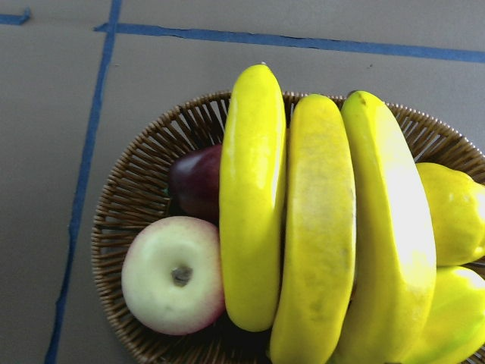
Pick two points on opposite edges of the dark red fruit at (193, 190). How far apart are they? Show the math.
Actual size ≈ 4.7 cm
Edges: (192, 215), (195, 151)
Size in pixels = √((195 - 192)² + (215 - 151)²) = 64 px
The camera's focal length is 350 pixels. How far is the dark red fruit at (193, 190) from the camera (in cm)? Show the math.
Distance from the camera = focal length × actual size / size in pixels = 350 × 4.7 / 64 = 25.7 cm
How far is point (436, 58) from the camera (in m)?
0.308
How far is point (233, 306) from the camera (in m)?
0.212
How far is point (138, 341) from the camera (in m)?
0.259
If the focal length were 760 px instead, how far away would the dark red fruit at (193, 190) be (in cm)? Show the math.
Distance from the camera = focal length × actual size / size in pixels = 760 × 4.7 / 64 = 55.8 cm
